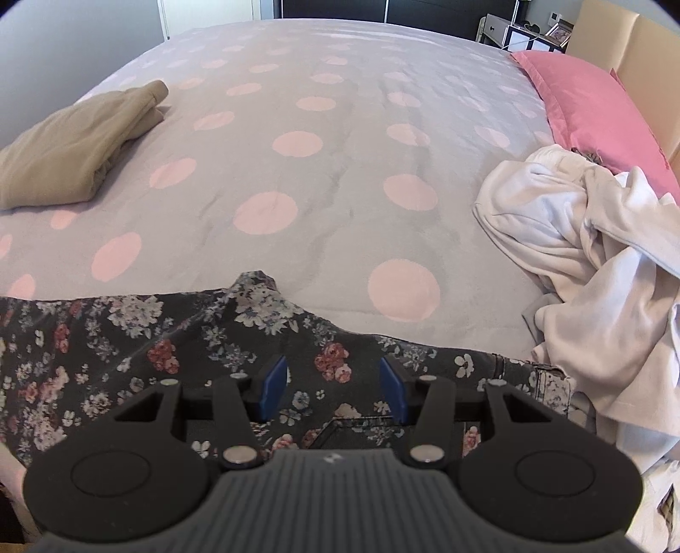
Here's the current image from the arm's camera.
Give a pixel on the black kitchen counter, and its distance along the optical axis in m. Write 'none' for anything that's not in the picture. none
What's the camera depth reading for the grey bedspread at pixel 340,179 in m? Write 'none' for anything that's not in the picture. The camera is 0.38 m from the grey bedspread at pixel 340,179.
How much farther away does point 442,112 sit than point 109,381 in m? 0.30 m behind.
